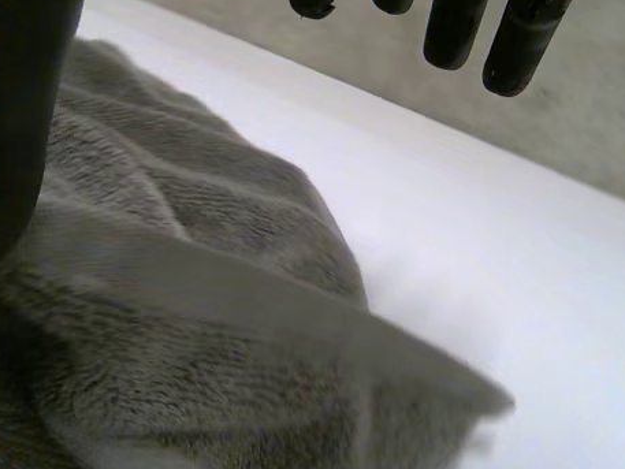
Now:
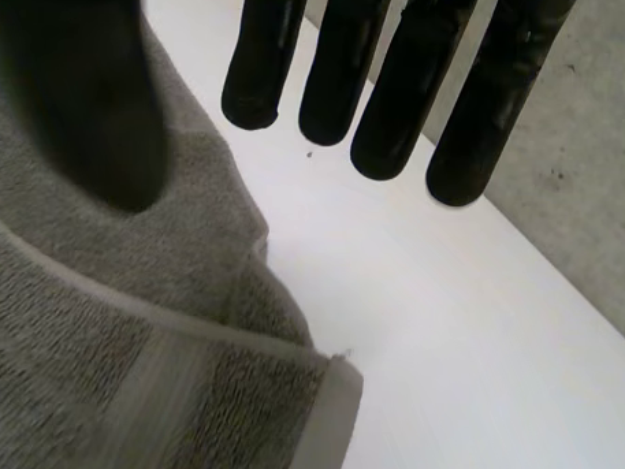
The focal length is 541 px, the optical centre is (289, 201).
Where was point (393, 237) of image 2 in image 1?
[417, 195]
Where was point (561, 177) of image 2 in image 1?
[546, 94]
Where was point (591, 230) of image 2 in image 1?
[594, 131]
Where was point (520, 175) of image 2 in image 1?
[508, 108]
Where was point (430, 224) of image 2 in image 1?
[446, 176]
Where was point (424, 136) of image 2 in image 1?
[406, 108]
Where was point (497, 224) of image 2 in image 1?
[506, 159]
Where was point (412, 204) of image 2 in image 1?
[422, 164]
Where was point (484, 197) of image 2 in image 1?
[483, 141]
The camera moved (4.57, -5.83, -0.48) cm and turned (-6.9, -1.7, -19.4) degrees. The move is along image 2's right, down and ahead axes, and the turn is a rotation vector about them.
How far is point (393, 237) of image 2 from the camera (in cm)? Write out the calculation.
Match in image 1: (417, 195)
Lens distortion: small
With the camera's turn undone = (417, 195) rotated by (6.9, 1.7, 19.4) degrees = (440, 177)
Parallax in y = 177 - 237 = -60 px
Pixels from centre = 177 - 201 = -24 px
Depth = (focal length × move down - pixels from centre × move ahead) / parallax = (541 × (-5.83) - (-24) × (-0.48)) / (-60) = (-3154.03 - 11.52) / (-60) = -3165.55 / (-60) = 52.8 cm
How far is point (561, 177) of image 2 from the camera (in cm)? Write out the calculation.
Match in image 1: (546, 94)
Lens distortion: small
With the camera's turn undone = (546, 94) rotated by (6.9, 1.7, 19.4) degrees = (605, 123)
Parallax in y = 123 - 177 = -54 px
Pixels from centre = 123 - 201 = -78 px
Depth = (focal length × move down - pixels from centre × move ahead) / parallax = (541 × (-5.83) - (-78) × (-0.48)) / (-54) = (-3154.03 - 37.44) / (-54) = -3191.47 / (-54) = 59.1 cm
